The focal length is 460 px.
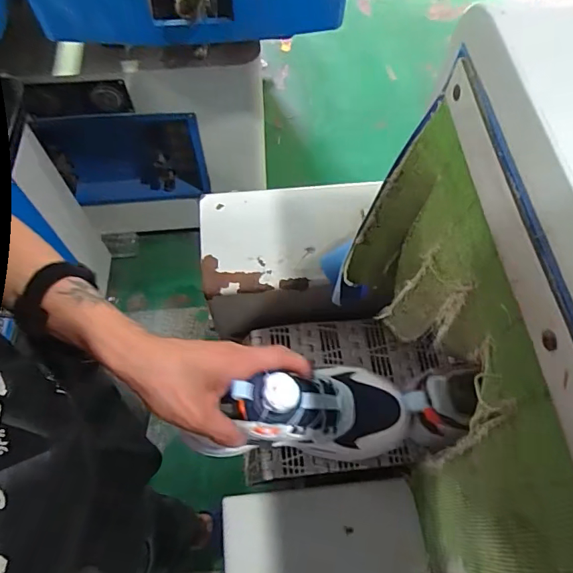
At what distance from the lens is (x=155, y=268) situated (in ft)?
5.518

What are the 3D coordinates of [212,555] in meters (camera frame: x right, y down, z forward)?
(-0.196, 0.714, 1.222)

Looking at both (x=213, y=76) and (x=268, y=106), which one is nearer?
(x=213, y=76)

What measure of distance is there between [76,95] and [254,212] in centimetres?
82.3

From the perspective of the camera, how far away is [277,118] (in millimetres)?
1915

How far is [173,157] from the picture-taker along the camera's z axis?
1.346 metres

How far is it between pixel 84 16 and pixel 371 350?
2.503 feet

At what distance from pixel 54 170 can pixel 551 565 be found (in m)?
1.376

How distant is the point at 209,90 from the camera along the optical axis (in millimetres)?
1099

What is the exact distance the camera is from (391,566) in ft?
1.308

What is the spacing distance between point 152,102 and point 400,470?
1.009m

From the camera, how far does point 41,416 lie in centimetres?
42.1

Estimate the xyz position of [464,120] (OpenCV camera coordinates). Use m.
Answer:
(0.117, -0.109, 0.302)

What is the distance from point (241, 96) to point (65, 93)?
40.3cm

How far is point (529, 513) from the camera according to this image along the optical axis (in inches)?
10.07

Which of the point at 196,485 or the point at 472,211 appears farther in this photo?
the point at 196,485

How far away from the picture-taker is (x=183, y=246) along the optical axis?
1675 mm

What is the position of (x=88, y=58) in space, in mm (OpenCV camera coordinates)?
(-445, -512, 1037)

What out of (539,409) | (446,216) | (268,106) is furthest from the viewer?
(268,106)

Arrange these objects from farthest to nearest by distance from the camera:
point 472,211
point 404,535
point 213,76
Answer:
point 213,76 → point 404,535 → point 472,211

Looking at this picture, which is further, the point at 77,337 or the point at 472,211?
the point at 77,337

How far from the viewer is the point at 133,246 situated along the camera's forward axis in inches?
64.73

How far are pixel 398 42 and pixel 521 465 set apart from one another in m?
2.046
